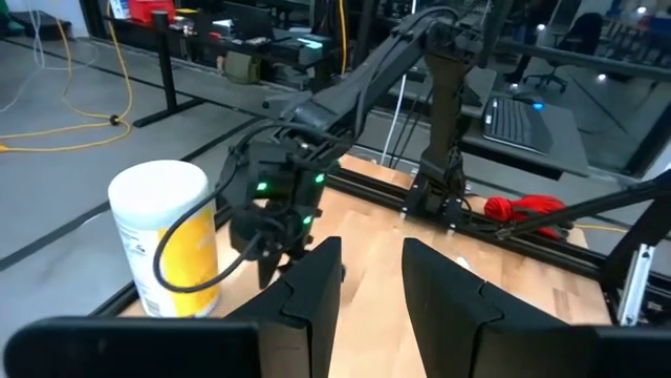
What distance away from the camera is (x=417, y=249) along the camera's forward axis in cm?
9.5

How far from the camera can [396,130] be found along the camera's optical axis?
1.127 metres

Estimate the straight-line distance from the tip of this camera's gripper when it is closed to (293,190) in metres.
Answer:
0.296

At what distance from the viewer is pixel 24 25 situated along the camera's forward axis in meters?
4.033

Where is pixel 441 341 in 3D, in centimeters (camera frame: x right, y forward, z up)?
(2.3, 7.4, -3.3)

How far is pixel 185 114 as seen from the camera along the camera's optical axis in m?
3.063

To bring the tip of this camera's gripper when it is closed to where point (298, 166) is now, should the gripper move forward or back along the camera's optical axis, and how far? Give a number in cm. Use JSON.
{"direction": "forward", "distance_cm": 27.6}

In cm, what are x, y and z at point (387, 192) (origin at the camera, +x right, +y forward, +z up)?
(11.7, 81.5, 0.0)

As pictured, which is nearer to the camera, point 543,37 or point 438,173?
point 438,173

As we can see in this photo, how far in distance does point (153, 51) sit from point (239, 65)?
1538 mm

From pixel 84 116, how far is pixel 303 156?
3.275m

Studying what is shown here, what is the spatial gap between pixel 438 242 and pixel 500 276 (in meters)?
0.132

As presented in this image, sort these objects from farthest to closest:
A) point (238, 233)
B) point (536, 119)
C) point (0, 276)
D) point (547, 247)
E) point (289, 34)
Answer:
point (289, 34) → point (0, 276) → point (536, 119) → point (547, 247) → point (238, 233)

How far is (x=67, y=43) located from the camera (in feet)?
13.930

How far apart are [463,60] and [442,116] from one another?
0.391 ft

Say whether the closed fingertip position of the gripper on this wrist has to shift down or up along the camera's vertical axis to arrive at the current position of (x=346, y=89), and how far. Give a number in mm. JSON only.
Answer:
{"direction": "up", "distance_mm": 146}

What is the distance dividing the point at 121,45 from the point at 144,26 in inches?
108.52

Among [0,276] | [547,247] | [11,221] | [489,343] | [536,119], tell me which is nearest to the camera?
[489,343]

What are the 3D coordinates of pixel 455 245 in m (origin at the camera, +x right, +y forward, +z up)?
(0.243, 0.705, -0.109)

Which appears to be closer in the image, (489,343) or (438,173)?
(489,343)

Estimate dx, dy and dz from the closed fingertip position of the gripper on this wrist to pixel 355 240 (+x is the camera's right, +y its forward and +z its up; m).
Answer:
(0.024, 0.569, -0.077)

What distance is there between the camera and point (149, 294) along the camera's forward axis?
17.26 inches

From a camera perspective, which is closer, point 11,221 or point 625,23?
point 11,221

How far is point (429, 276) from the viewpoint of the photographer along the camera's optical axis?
0.080 meters

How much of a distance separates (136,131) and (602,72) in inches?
157.94

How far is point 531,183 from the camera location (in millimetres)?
2750

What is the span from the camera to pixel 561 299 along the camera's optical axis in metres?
0.619
